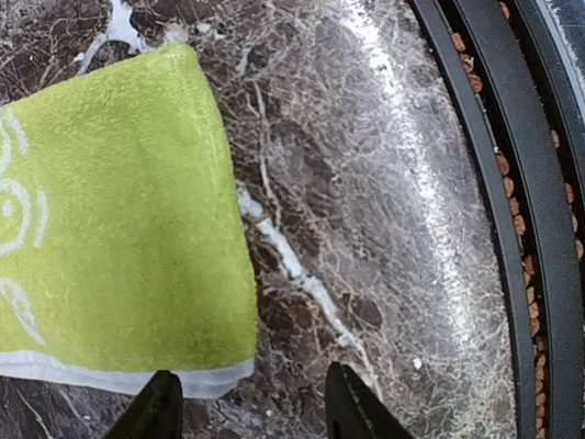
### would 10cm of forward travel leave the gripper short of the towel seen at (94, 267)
No.

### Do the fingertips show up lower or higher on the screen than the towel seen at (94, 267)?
Lower.

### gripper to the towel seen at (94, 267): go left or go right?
Left.

